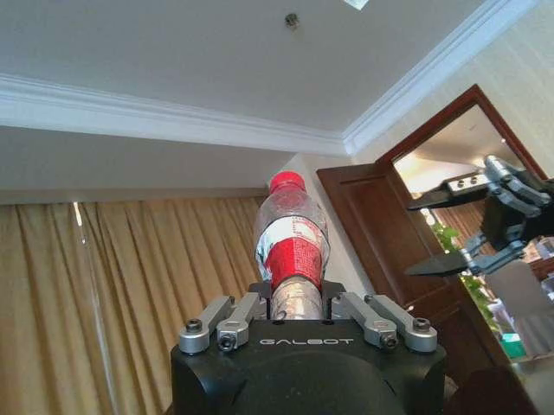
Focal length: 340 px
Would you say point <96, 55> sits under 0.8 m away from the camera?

No.

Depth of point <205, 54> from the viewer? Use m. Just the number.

1.768

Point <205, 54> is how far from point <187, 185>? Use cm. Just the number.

100.2

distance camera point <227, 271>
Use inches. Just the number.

106.2

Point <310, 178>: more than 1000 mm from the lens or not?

Yes.

